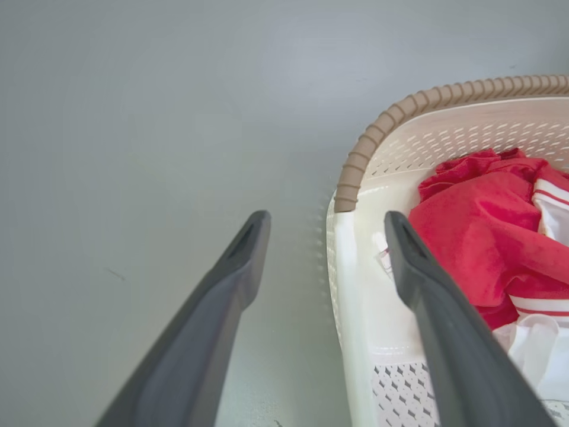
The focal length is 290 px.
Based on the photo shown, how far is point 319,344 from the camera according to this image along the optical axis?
26.3 cm

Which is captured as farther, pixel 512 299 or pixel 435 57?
pixel 435 57

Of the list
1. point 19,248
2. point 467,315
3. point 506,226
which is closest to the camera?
point 467,315

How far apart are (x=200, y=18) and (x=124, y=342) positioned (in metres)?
0.289

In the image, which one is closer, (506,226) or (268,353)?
(506,226)

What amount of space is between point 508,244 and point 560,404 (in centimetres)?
11.4

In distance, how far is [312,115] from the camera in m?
0.269

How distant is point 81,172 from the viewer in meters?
0.253

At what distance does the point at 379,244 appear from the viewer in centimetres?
26.0

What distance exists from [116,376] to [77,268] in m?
0.095

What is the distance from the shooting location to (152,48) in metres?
0.259

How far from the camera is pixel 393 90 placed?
276 millimetres

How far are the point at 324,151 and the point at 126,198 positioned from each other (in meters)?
0.176

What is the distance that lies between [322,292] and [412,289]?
19.2 centimetres

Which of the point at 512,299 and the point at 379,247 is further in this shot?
the point at 379,247

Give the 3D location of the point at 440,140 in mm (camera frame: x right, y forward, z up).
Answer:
(115, 200, 54)

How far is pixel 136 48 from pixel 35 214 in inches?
6.42

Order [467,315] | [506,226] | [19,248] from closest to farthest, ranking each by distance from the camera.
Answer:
[467,315] < [506,226] < [19,248]

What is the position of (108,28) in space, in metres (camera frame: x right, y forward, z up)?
(-0.154, 0.257, 0.162)

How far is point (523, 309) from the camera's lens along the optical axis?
0.196m

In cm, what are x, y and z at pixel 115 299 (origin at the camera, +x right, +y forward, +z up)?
(-13.8, 25.3, -7.0)

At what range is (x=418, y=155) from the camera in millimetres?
225

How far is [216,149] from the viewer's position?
26.1 centimetres
